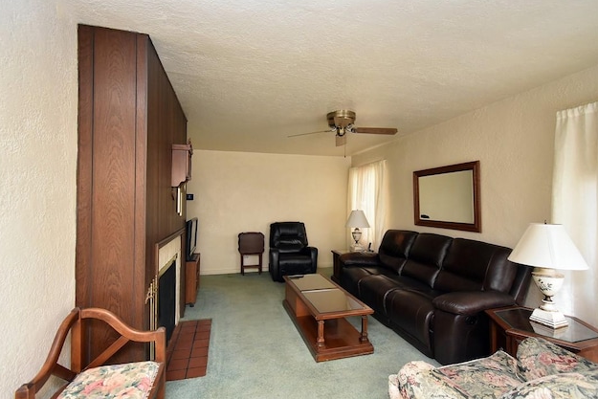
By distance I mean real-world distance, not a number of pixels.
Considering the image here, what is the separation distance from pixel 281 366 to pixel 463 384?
1360mm

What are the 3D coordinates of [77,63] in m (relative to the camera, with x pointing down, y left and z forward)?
(-0.77, 1.25, 1.57)

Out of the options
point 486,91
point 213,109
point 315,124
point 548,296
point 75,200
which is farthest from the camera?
point 315,124

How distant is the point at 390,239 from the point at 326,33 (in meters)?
3.16

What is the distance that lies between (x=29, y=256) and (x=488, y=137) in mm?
3703

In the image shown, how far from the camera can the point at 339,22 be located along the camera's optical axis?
1556 millimetres

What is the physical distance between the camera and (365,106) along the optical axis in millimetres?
2993

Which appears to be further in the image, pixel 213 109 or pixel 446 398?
pixel 213 109

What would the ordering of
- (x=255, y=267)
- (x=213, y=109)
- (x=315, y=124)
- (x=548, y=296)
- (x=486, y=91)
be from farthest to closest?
(x=255, y=267) → (x=315, y=124) → (x=213, y=109) → (x=486, y=91) → (x=548, y=296)

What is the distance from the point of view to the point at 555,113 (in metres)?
2.33

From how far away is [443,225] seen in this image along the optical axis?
354cm

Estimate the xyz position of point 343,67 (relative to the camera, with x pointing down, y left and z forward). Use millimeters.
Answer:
(-988, -335, 2109)

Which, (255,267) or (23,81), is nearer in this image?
(23,81)

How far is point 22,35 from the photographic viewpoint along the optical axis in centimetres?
117

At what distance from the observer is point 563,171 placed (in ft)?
7.17

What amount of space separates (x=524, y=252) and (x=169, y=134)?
288 cm

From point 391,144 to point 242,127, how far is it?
2.43 metres

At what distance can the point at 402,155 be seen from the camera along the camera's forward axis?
437cm

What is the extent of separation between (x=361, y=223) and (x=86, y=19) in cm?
411

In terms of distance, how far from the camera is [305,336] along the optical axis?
2773mm

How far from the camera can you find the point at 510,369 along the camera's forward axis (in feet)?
5.48

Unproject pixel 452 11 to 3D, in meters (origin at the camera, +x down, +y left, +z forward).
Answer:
(-0.97, -0.79, 1.45)

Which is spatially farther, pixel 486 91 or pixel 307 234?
pixel 307 234
